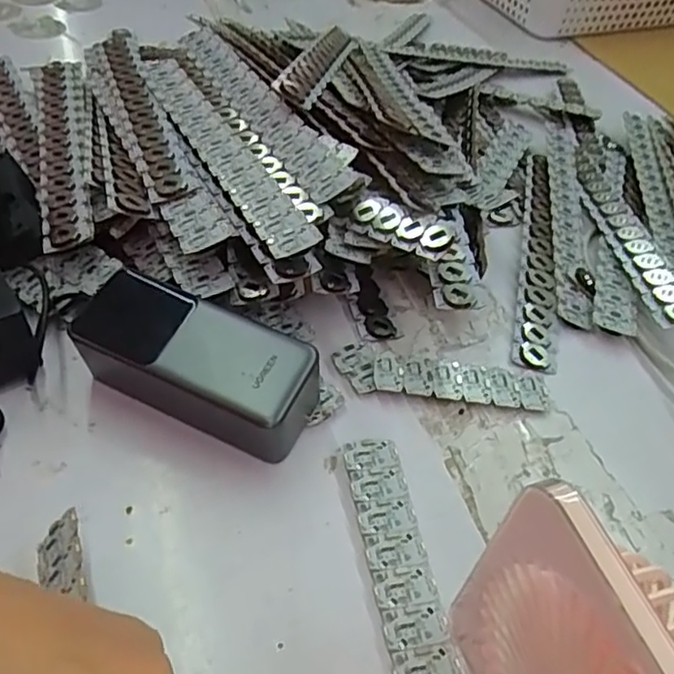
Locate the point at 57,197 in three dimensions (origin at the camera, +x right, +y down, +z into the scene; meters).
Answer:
(-0.182, -0.091, 0.412)

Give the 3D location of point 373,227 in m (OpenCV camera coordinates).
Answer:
(0.022, -0.068, 0.391)

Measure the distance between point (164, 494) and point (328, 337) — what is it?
13.8 cm

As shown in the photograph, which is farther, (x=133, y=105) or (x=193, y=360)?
(x=133, y=105)

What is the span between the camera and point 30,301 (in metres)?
0.397

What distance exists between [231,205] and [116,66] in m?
0.222

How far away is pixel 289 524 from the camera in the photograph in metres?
0.320

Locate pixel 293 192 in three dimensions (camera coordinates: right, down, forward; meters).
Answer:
(-0.027, -0.089, 0.387)

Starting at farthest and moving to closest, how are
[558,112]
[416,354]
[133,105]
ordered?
[558,112]
[133,105]
[416,354]

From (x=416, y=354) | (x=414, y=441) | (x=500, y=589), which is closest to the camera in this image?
(x=500, y=589)

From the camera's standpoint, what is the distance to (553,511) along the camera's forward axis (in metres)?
0.202

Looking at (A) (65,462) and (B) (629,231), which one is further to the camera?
(B) (629,231)

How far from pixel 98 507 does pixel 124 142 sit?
0.834ft

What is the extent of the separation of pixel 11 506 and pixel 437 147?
0.330m

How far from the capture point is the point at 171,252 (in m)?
0.393

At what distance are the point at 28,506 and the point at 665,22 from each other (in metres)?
0.904

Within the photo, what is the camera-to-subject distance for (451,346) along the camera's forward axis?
41.5 centimetres

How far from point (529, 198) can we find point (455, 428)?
0.239 meters

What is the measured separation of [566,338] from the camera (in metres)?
0.426

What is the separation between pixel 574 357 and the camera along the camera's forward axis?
416 millimetres

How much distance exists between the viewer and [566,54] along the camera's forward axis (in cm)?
76.1

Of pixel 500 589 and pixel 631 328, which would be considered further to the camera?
pixel 631 328

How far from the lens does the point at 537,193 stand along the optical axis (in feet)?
1.710
